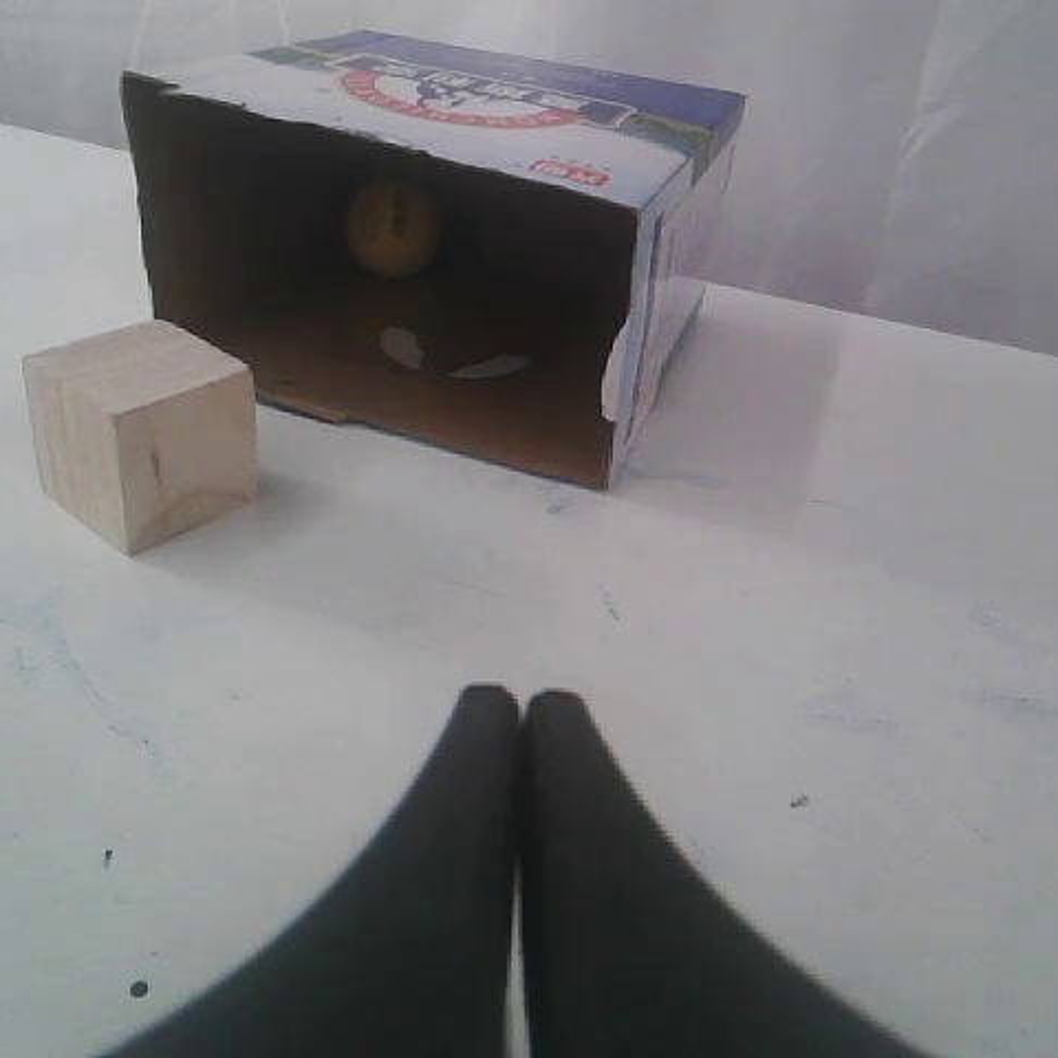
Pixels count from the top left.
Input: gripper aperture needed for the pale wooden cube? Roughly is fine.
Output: 9 cm
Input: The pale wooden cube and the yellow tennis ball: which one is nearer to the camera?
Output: The pale wooden cube
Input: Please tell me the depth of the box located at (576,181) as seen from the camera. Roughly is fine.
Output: 44 cm
